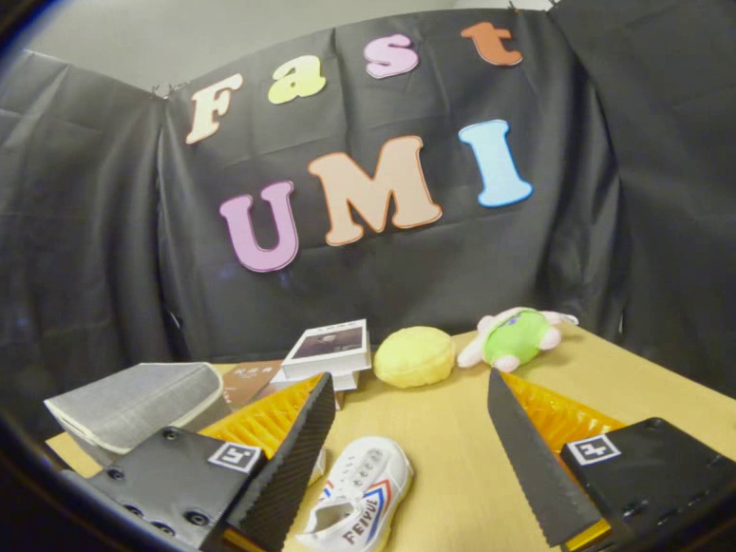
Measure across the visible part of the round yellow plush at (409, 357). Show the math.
Real span ≈ 15.5 cm
Opposite edges: (374, 357), (454, 357)
Span in the image = 454 − 374 = 80 px
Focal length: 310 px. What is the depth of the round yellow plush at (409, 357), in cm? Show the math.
Distance = focal length × real span ÷ span in the image = 310 × 15.5 ÷ 80 = 60.1 cm
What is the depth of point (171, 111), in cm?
104.4
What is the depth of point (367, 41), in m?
1.006
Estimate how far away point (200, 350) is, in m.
0.985
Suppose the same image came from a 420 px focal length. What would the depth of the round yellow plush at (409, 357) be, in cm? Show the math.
Distance = focal length × real span ÷ span in the image = 420 × 15.5 ÷ 80 = 81.4 cm
